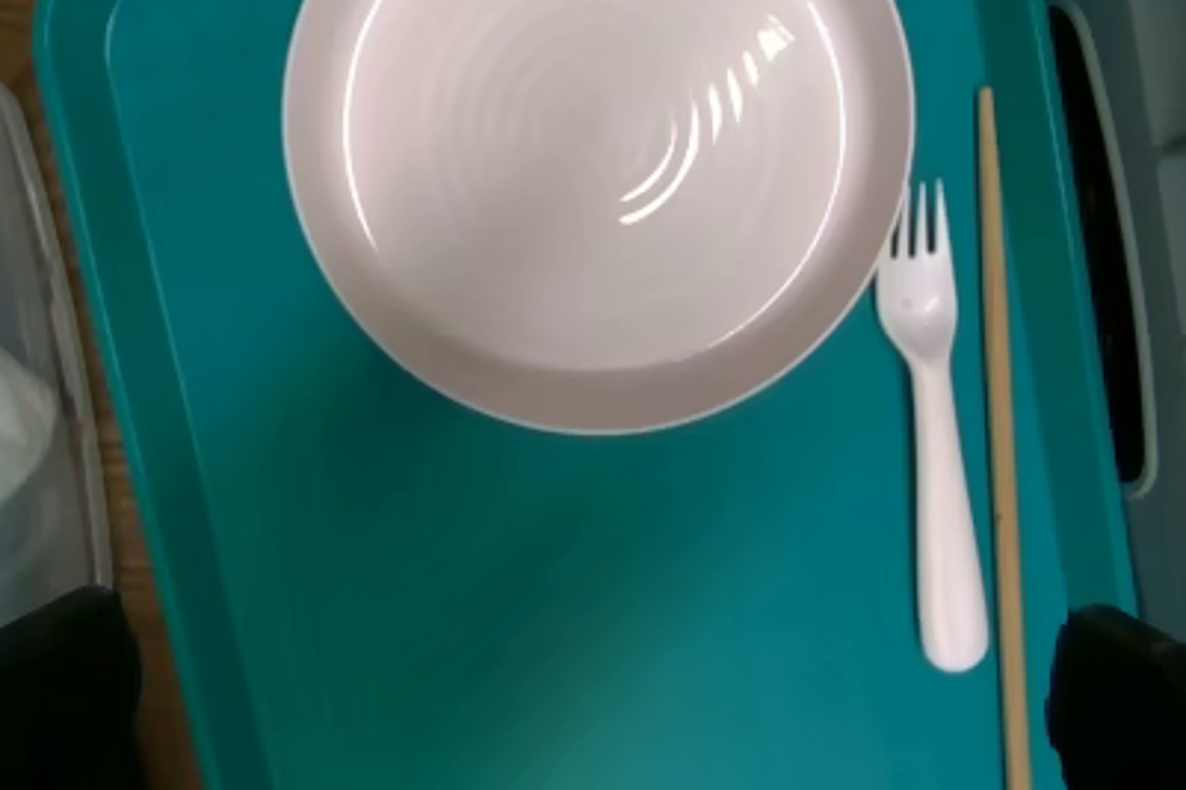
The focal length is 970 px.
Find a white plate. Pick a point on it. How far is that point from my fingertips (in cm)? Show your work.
Where the fingertips would meet: at (587, 641), depth ≈ 9.5 cm
White plate: at (598, 66), depth ≈ 29.6 cm
Ahead = object depth − fingertip depth = 29.6 − 9.5 = 20.1 cm
Right of the fingertips ≈ 0.1 cm
Down from the fingertips ≈ -10.6 cm
Total distance = √(ahead² + right² + down²) = √(20.1² + 0.1² + (-10.6)²) = 22.7 cm
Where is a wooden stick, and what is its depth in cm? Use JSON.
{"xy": [1012, 643], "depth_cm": 31.5}
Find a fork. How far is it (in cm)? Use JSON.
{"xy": [912, 270], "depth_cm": 30.2}
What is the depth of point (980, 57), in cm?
30.2
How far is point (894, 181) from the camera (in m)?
0.286
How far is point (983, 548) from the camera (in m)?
0.314
